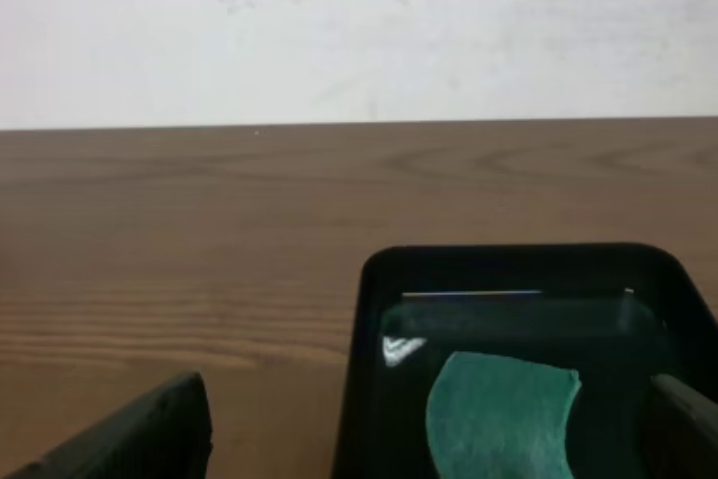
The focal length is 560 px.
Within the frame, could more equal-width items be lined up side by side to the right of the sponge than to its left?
No.
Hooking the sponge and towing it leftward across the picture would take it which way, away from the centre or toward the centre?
Toward the centre.
